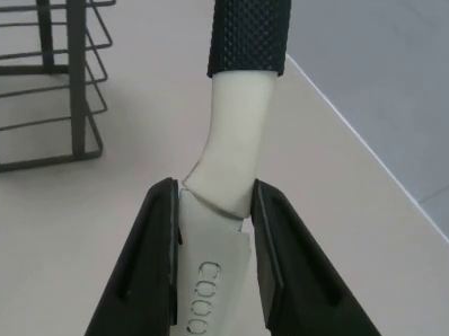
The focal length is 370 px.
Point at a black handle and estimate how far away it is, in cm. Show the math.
Location: (249, 35)
Opposite edges: (212, 38), (287, 38)
Apparent span = 287 - 212 = 75 px
Actual span ≈ 2.2 cm
Depth = focal length · actual span / apparent span = 370 · 2.2 / 75 = 10.9 cm
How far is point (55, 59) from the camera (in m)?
0.439
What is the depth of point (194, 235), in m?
0.118
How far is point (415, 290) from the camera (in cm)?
47.8
